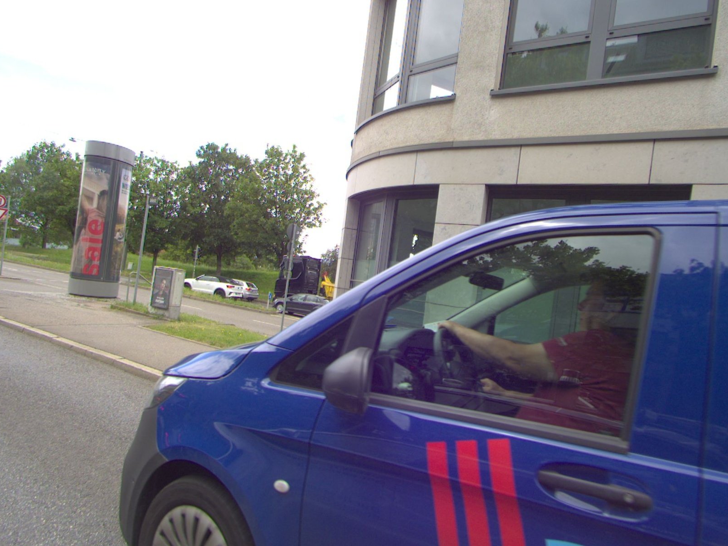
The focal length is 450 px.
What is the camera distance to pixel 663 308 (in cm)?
146

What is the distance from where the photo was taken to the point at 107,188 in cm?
1437

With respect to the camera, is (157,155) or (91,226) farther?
(157,155)

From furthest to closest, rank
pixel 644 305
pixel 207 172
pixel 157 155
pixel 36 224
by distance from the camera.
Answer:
pixel 36 224 > pixel 207 172 > pixel 157 155 > pixel 644 305

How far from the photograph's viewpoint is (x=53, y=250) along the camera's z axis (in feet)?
179

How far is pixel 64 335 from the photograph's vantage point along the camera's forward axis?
7306 mm

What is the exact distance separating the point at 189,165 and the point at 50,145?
90.7ft

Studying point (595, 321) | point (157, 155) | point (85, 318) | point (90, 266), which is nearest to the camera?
point (595, 321)

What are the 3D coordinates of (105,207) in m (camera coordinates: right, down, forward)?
(-8.27, -2.01, 14.37)

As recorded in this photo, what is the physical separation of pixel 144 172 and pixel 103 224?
25.5 meters

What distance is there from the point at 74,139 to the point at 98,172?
28.1 m

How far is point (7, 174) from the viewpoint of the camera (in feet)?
160

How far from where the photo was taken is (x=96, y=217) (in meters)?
14.3

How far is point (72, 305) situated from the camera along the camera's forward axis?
37.8ft

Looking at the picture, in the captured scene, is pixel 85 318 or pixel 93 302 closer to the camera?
pixel 85 318

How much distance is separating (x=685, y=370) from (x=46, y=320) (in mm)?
9912

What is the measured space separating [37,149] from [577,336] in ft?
233

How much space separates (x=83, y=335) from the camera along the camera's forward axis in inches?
291

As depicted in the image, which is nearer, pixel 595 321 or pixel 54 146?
pixel 595 321

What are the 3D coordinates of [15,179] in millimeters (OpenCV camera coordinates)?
(-40862, -10519, 52696)

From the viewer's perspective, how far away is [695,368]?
4.39 feet

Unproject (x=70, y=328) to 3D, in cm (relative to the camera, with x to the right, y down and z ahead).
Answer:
(-517, 95, 787)

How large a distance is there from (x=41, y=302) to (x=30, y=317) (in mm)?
3578
